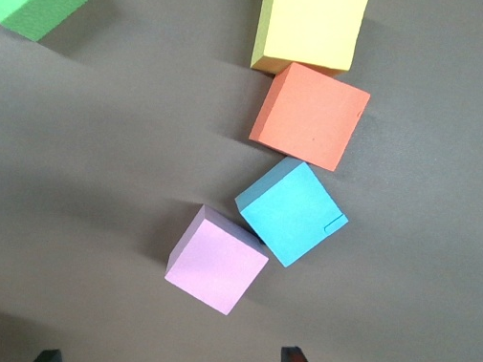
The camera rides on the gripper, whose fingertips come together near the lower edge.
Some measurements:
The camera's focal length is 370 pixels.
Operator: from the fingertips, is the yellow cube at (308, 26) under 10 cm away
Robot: No.
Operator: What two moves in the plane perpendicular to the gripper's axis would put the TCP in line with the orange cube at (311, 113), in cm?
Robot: It's 9.4 cm right and 12.3 cm up.
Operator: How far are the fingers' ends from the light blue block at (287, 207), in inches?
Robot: The gap is 6.2 in.
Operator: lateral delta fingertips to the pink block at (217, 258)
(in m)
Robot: About 0.028 m right, I think.
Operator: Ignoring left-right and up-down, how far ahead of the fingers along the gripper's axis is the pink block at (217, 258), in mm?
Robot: Estimated 127 mm.
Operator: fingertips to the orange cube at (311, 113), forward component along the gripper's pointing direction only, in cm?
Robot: Roughly 11.5 cm ahead of the tips.
